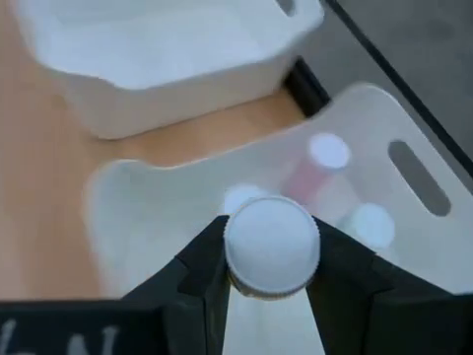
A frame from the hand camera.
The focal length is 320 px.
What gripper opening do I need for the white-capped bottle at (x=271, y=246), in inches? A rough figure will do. 1
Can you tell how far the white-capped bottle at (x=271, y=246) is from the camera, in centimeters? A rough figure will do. 8
